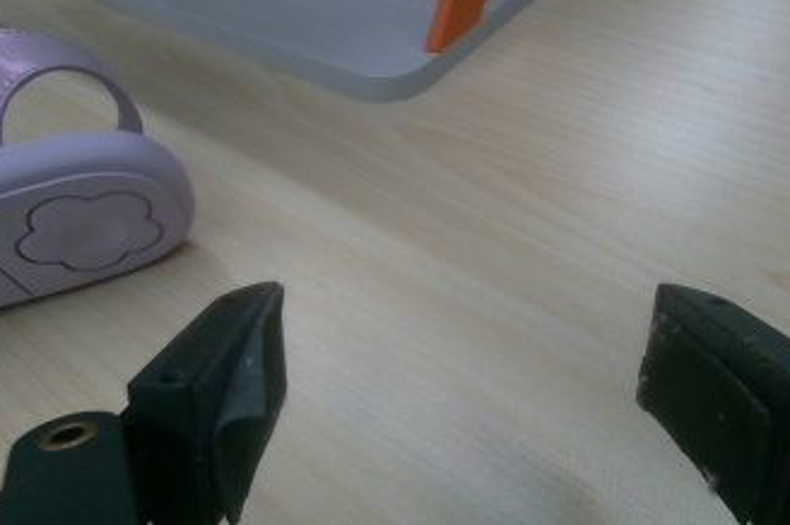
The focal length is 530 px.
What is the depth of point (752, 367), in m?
0.070
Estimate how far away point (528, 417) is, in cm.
14.0
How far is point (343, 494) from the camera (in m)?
0.129
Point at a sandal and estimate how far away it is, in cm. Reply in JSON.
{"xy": [46, 213], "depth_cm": 13.8}
